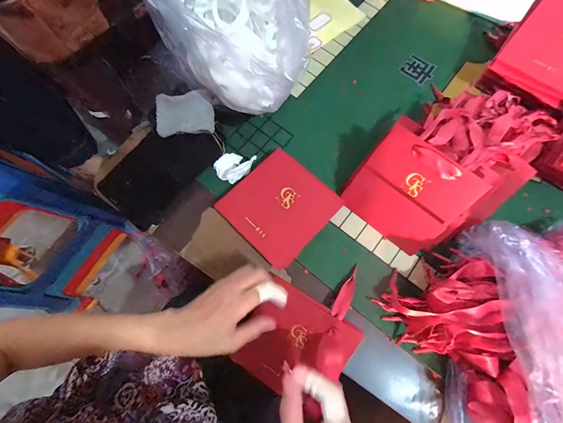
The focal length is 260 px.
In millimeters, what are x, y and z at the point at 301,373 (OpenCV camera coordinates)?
(20, 159, 251)

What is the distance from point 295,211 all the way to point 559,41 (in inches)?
19.57

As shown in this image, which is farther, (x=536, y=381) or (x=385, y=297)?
(x=385, y=297)

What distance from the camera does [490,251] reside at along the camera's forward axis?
335mm

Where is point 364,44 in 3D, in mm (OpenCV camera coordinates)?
(162, -326, 507)

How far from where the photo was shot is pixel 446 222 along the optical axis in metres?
0.354

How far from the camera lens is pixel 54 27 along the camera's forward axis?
0.286 m

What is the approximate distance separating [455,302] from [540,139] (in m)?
0.280

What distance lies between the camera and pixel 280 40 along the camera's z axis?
1.273 ft

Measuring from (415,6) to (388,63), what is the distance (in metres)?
0.156

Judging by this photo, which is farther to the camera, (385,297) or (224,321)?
(385,297)

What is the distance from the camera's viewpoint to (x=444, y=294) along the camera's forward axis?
0.327 m

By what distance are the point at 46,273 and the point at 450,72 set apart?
101.7 centimetres

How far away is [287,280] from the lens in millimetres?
390

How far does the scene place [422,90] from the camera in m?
0.480

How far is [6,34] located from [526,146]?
2.101 feet

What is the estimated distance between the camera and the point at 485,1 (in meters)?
0.533

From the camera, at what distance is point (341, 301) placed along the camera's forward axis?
14.22 inches

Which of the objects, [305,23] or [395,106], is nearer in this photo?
[305,23]

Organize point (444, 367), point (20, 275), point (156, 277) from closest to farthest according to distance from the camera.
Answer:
point (444, 367) → point (156, 277) → point (20, 275)

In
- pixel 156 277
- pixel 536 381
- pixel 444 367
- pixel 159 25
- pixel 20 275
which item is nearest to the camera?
pixel 536 381

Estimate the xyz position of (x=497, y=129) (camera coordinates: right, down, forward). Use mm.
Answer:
(314, -119, 379)

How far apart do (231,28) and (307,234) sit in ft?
0.936
